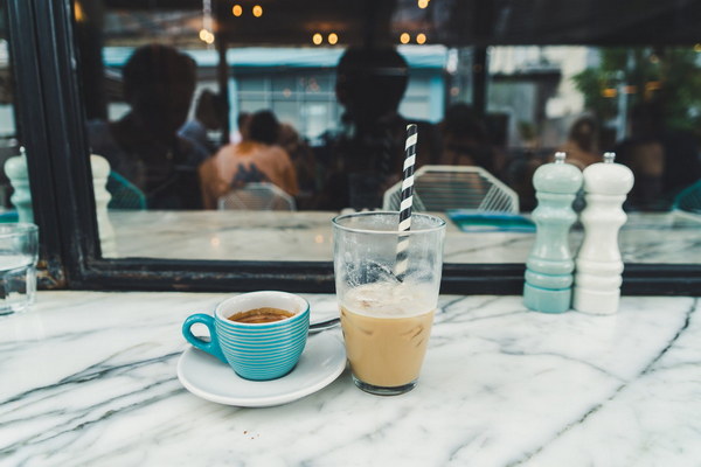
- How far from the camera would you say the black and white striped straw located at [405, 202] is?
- Somewhere near 46.2 centimeters.
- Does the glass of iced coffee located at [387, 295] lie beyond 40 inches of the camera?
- nope
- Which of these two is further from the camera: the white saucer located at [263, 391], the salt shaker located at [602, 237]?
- The salt shaker is the farther one.
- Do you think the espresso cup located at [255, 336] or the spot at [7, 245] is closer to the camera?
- Should be the espresso cup located at [255, 336].
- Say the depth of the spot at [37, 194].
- It's 62.5 centimeters away.
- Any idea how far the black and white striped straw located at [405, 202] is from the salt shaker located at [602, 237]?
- That's roughly 23.9 centimeters.
